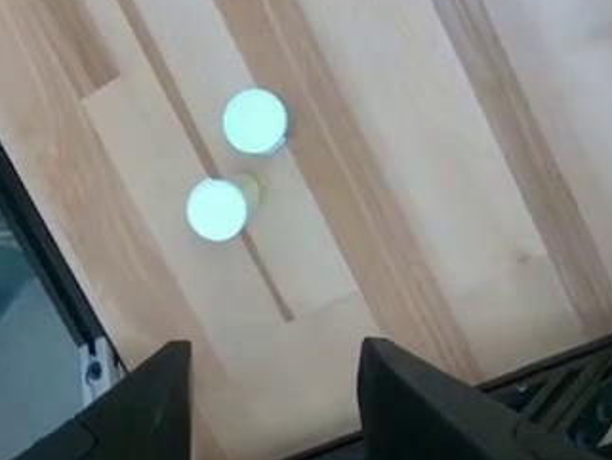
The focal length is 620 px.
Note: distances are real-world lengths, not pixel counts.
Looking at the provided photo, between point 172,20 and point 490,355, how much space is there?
9.43 inches

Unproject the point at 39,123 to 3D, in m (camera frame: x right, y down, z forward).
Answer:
(-0.150, -0.060, 0.330)

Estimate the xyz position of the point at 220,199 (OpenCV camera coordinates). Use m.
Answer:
(-0.038, -0.013, 0.266)

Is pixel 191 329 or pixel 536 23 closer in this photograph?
pixel 536 23

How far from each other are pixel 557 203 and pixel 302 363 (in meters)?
0.15

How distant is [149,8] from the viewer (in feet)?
1.03

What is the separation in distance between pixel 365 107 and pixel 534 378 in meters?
0.16

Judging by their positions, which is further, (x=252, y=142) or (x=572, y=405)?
(x=572, y=405)

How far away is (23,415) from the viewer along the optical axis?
125.6 cm

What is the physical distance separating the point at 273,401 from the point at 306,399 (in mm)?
19

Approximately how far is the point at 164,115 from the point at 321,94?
0.08 m

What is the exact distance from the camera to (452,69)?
0.31 metres

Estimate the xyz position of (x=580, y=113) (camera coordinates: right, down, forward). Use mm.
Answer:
(125, -54, 310)

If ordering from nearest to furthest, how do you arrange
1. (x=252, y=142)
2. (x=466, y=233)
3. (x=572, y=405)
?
(x=252, y=142), (x=572, y=405), (x=466, y=233)

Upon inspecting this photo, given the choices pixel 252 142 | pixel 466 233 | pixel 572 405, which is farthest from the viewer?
pixel 466 233

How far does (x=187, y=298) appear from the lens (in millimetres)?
342

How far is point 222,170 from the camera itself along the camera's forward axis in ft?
1.07

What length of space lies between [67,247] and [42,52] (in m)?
0.11

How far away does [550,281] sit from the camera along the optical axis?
32.5 centimetres

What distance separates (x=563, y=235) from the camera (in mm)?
321

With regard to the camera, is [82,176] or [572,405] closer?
[572,405]

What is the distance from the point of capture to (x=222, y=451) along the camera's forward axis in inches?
14.09

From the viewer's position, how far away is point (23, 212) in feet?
1.11
